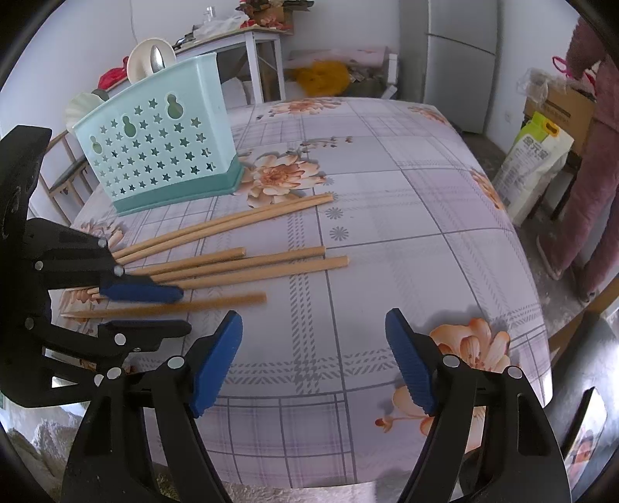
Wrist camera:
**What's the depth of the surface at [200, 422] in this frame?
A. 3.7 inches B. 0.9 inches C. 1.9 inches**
A

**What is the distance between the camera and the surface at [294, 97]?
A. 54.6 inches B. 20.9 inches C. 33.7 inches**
A

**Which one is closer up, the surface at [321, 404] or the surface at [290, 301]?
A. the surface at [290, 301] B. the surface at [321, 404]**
B

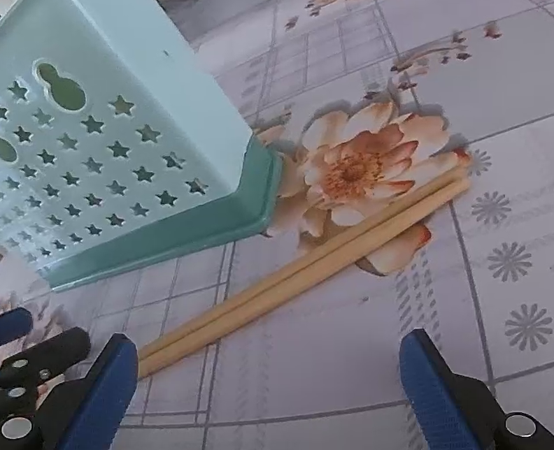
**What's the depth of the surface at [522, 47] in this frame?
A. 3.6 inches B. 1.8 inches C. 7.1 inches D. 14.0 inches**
C

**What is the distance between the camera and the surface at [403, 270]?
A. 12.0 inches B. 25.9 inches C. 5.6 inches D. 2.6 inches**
C

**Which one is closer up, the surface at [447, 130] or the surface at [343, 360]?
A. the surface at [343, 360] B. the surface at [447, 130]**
A

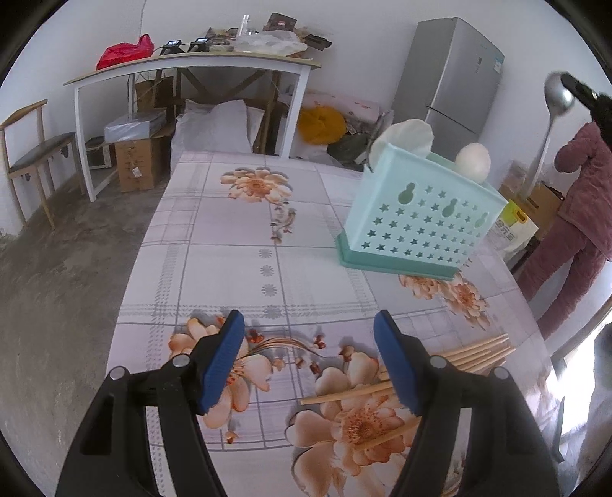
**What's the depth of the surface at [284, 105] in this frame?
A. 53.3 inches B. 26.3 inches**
A

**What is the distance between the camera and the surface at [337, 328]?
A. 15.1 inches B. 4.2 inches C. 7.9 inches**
C

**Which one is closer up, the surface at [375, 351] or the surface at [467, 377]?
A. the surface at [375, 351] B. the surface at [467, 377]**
B

